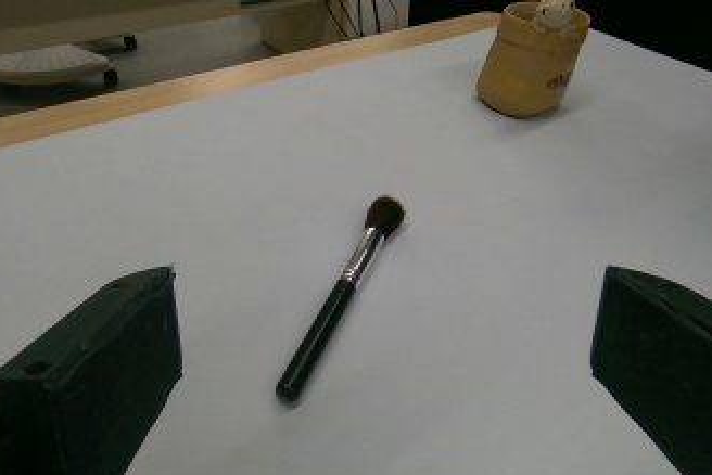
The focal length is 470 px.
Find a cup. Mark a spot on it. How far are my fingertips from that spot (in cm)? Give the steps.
Where the fingertips would meet: at (377, 291), depth ~ 11.4 cm
Cup: at (532, 61), depth ~ 39.2 cm
Forward = object depth - fingertip depth = 39.2 - 11.4 = 27.8 cm
Right of the fingertips ~ 15.4 cm
Down from the fingertips ~ -17.4 cm
Total distance = sqrt(forward**2 + right**2 + down**2) = sqrt(27.8**2 + 15.4**2 + (-17.4)**2) = 36.2 cm
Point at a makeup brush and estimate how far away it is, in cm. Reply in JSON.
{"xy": [344, 296], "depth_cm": 25.2}
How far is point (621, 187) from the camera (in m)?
0.354
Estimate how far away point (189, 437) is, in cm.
20.3
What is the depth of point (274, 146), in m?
0.375
